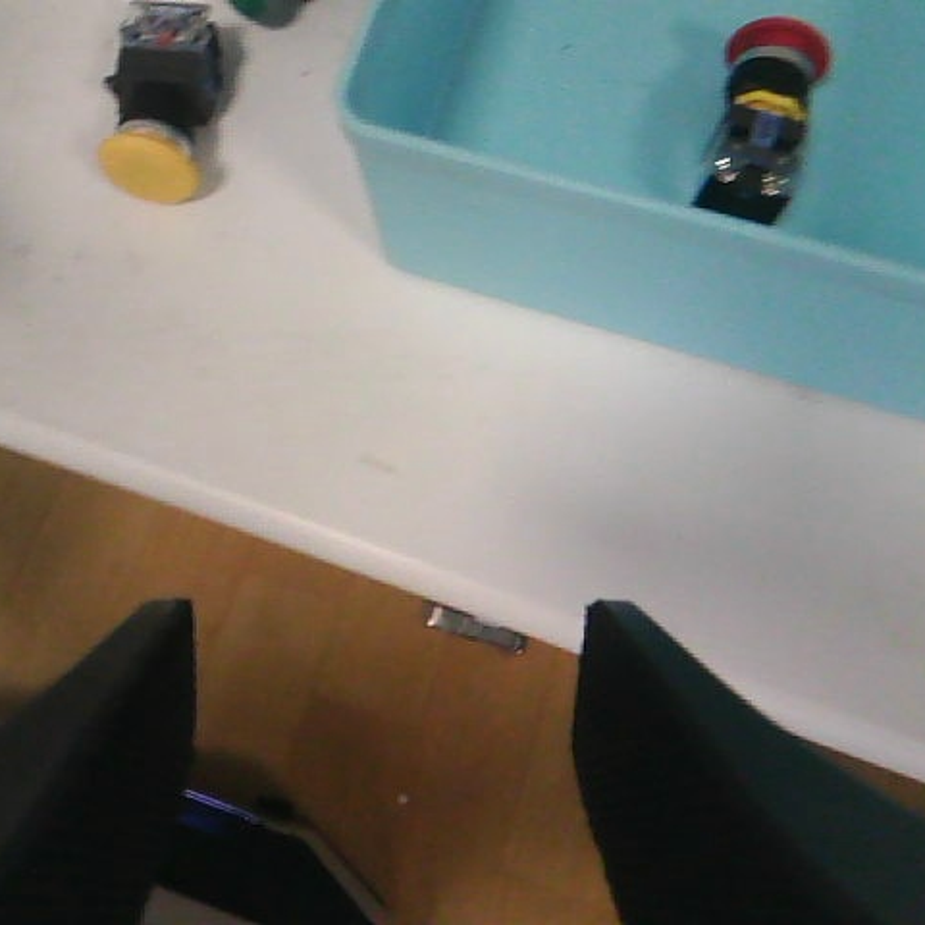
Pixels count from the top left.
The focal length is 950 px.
1. Any idea how wide the yellow button is? Tell me briefly.
Around 39 mm across.
2. The yellow button located at (149, 162) is how far from the box located at (530, 135)? Tell me briefly.
I'd say 153 mm.
